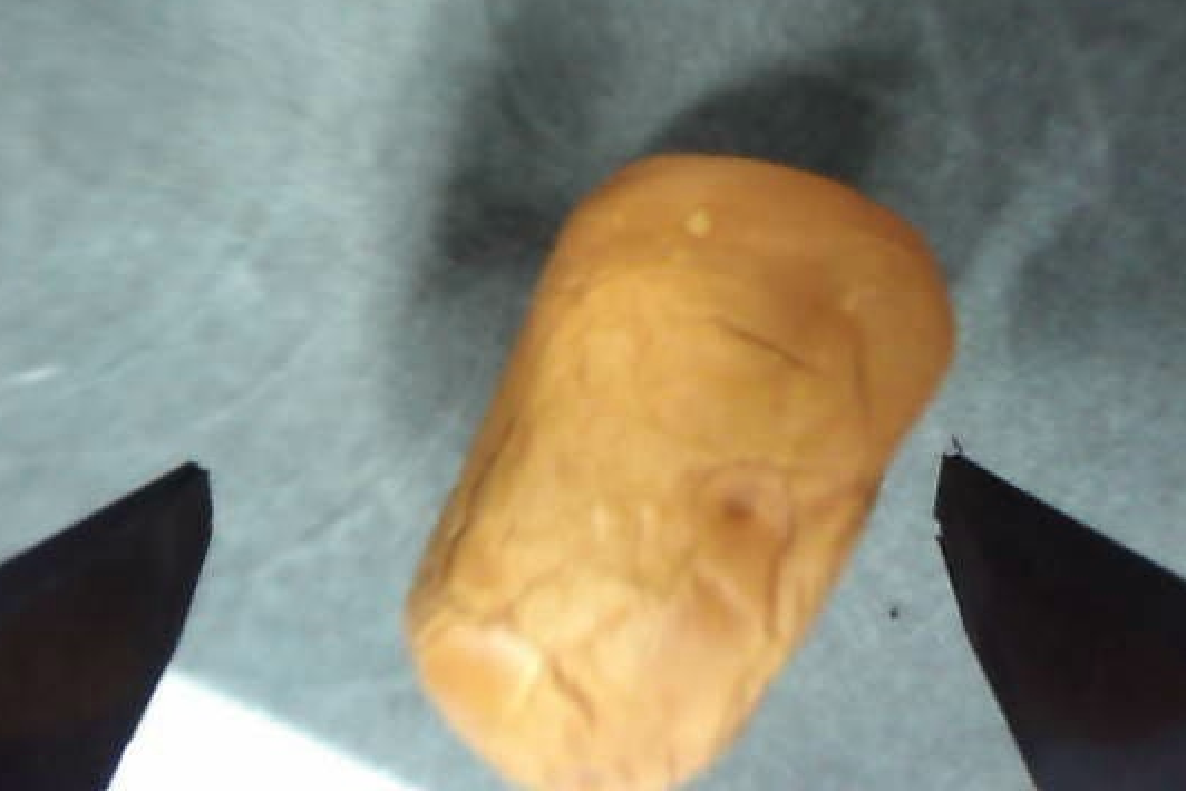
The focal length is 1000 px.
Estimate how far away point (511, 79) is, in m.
0.149
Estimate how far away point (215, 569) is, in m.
0.178
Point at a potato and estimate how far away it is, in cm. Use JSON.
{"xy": [687, 477], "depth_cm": 10.8}
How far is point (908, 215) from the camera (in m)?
0.147
